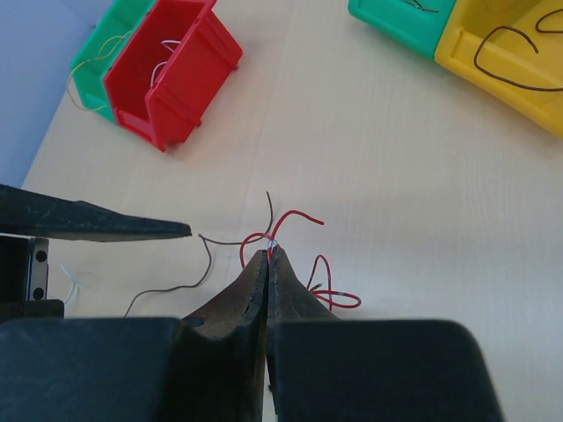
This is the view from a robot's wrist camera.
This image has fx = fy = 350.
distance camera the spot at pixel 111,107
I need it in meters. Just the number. 0.469
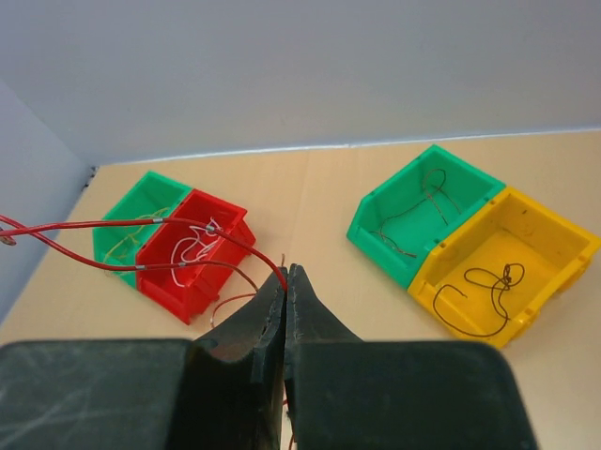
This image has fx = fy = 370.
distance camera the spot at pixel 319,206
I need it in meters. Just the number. 0.626
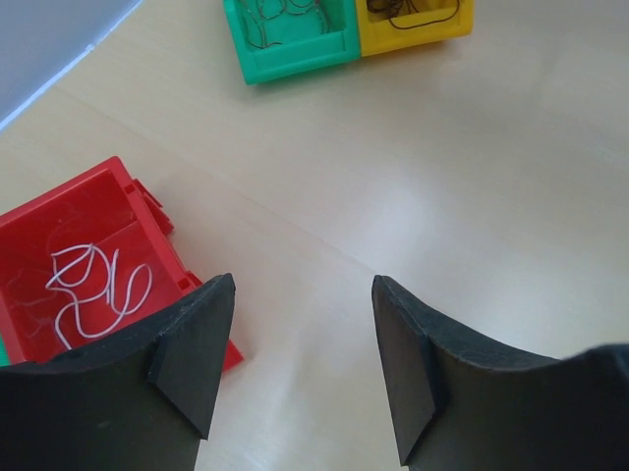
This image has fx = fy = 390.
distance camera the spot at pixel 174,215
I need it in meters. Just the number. 0.363
